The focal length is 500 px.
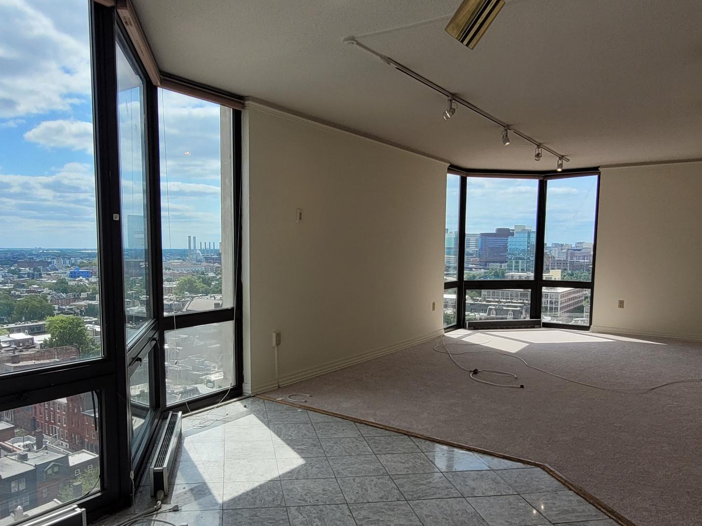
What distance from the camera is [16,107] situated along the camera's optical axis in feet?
6.62

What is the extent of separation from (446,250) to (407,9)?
17.8 ft

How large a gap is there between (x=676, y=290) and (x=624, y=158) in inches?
80.0

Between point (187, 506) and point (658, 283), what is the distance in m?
7.26

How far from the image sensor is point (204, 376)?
402 cm

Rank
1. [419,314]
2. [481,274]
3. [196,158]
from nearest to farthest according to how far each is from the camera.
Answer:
1. [196,158]
2. [419,314]
3. [481,274]

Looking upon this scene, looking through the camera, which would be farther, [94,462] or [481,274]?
[481,274]

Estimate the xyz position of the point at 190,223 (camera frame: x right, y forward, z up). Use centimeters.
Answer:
(-126, 382, 30)

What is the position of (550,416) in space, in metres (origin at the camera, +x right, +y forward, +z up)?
(1.55, 3.95, -1.22)

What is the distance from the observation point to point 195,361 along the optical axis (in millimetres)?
3924

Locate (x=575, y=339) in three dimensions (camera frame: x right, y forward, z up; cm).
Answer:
(315, 723, -112)

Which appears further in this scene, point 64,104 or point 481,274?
point 481,274

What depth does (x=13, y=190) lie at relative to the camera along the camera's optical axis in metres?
2.03

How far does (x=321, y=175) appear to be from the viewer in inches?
194

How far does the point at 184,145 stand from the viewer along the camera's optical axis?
379 cm

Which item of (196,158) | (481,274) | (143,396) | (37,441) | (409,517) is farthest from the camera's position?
(481,274)

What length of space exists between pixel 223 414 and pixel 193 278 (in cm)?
111

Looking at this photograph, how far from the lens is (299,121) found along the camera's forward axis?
15.2 feet

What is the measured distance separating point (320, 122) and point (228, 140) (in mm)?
1065

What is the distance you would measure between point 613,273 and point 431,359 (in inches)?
143

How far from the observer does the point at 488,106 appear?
4360 mm

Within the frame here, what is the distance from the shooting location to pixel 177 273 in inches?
147

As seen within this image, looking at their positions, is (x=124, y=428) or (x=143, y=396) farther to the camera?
(x=143, y=396)
